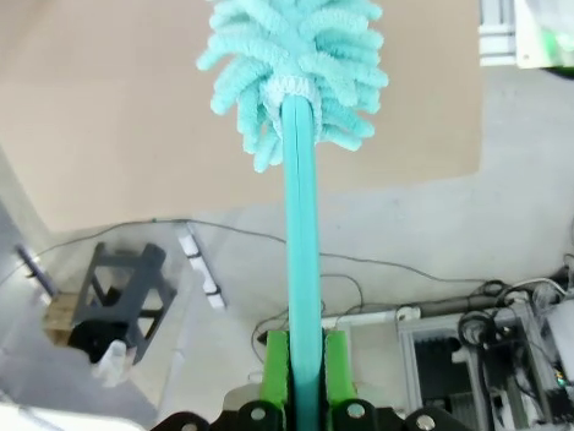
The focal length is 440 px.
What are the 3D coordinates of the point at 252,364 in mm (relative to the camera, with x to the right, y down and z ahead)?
(-187, 800, 2302)

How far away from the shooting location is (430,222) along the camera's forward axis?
160.9 centimetres

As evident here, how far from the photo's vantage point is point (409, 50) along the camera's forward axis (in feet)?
1.370

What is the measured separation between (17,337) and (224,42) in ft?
9.219

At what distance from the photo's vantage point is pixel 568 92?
1.220 metres

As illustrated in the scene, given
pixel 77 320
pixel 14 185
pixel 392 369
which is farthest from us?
pixel 392 369

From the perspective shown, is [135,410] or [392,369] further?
[135,410]

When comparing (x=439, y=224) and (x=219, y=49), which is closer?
(x=219, y=49)

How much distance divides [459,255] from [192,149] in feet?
4.764

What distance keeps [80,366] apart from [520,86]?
2730mm

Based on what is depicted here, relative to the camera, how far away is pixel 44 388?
8.681 feet

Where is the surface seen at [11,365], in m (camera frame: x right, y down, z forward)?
(-1.826, 0.970, 2.423)

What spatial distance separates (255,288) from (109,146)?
4.871 feet

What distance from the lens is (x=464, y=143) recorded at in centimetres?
47.5

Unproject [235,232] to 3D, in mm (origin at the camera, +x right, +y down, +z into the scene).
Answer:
(-203, 65, 1749)

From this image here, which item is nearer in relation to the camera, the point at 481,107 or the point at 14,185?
the point at 481,107

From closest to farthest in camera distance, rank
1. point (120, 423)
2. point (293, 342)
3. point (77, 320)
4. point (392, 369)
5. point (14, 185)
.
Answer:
point (293, 342)
point (120, 423)
point (77, 320)
point (14, 185)
point (392, 369)

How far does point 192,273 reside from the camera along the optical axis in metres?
1.924

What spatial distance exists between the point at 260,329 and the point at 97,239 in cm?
88.4

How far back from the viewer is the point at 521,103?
4.173 ft

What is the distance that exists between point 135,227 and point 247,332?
769 mm

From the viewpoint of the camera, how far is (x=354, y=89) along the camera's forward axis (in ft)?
0.460

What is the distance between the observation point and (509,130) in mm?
1335
